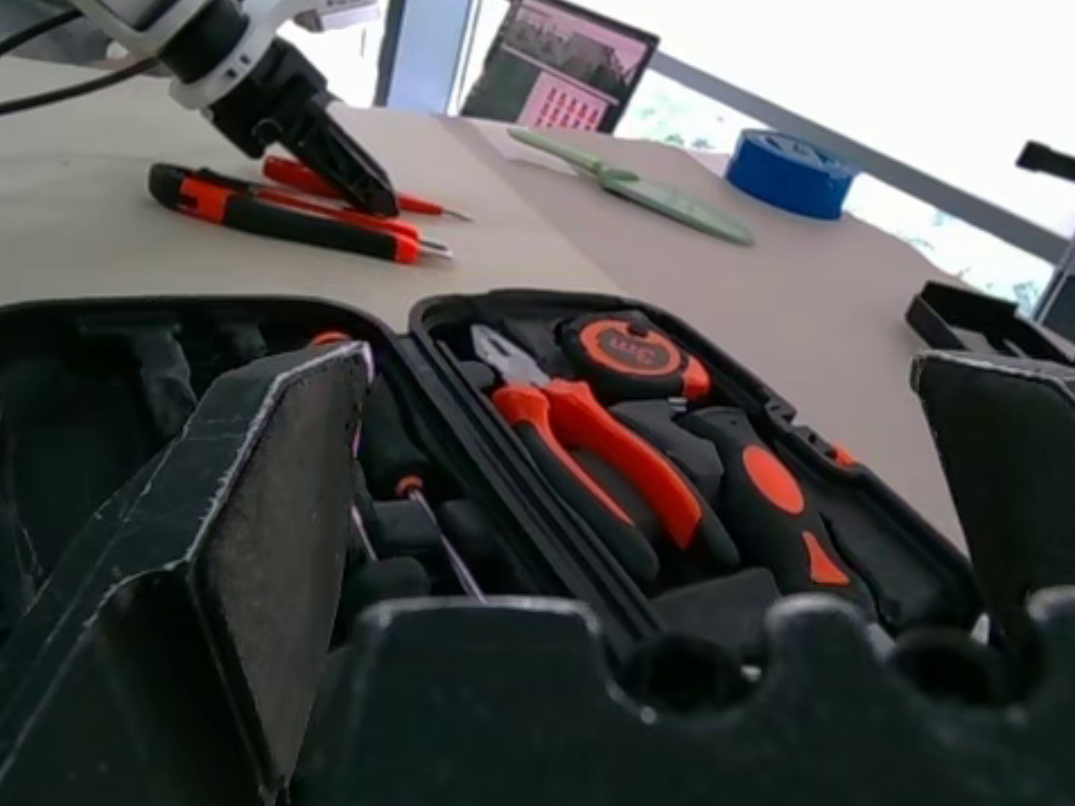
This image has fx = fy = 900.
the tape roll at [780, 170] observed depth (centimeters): 81.4
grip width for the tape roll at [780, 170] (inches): 4.3
